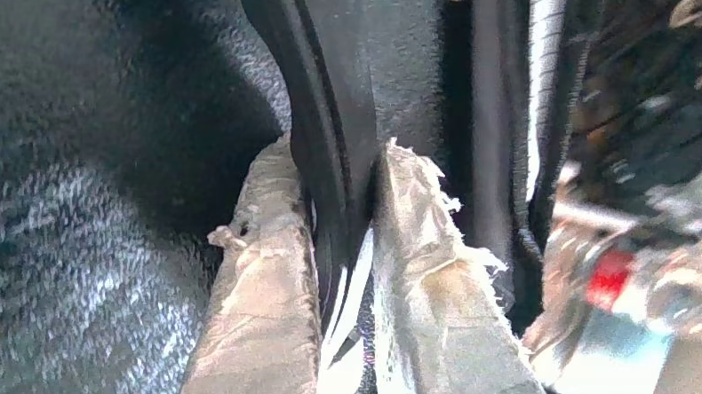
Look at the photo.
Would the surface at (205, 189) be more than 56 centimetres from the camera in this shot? no
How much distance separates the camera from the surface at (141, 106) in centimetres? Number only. 21.6
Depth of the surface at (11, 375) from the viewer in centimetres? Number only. 21.4
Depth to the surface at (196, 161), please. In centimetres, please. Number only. 24.7
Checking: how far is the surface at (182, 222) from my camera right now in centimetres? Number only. 25.5
